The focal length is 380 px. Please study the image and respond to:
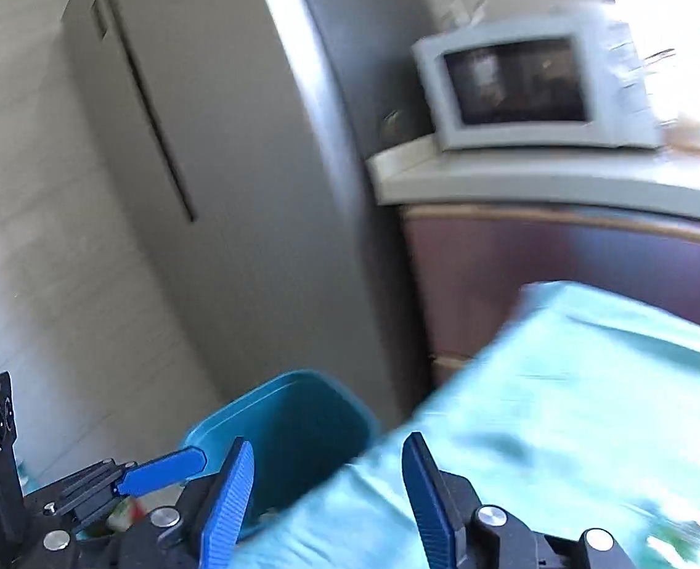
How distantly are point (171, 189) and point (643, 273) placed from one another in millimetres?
994

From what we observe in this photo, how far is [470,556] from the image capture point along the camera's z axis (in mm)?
62

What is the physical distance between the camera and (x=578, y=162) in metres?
0.497

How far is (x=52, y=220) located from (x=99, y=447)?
809 mm

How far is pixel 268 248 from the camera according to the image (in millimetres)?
759

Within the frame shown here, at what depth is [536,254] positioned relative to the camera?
52.7 cm

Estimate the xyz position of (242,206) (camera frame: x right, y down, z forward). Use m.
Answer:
(-0.214, -0.164, 0.738)

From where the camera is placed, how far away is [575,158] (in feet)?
1.713

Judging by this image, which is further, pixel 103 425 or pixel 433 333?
pixel 103 425

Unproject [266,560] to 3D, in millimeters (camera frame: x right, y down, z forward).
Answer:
(-48, 159, 174)

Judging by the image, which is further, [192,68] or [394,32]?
[394,32]

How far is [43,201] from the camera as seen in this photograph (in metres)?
0.909

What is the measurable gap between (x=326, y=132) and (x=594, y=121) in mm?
460

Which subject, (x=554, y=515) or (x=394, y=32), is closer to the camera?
(x=554, y=515)

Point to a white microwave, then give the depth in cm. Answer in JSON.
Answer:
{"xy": [525, 87], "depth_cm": 57.9}

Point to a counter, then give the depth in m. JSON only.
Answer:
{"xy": [570, 184], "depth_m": 0.447}

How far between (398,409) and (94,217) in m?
1.126

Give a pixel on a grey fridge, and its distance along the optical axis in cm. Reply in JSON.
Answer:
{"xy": [213, 173], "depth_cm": 74.0}

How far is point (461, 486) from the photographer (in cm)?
8.4

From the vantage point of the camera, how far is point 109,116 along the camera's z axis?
34.68 inches
